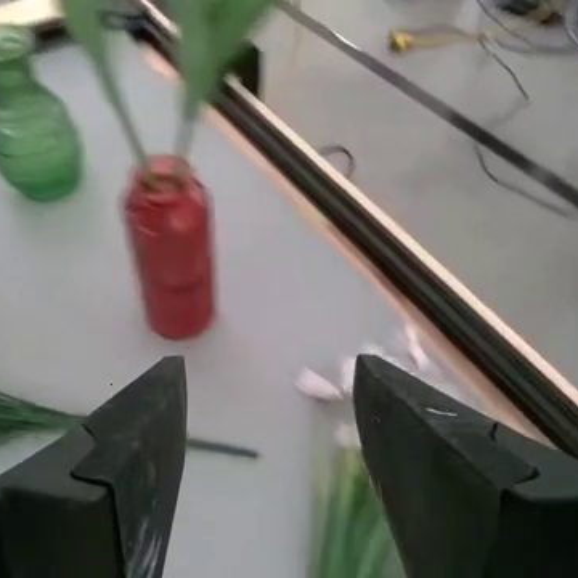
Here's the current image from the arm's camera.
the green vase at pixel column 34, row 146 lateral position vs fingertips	16 cm left.
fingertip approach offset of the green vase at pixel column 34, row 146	33 cm.
